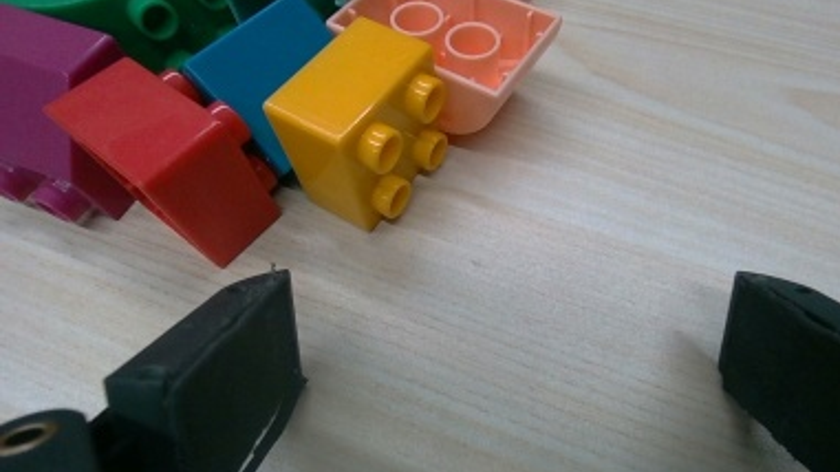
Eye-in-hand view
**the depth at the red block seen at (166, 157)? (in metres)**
roughly 0.086 metres

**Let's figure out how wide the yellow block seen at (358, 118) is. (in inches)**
roughly 1.6 inches

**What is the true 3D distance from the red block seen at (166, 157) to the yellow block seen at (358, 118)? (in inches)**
roughly 1.4 inches

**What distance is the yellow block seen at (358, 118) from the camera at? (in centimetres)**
roughly 8.9 centimetres

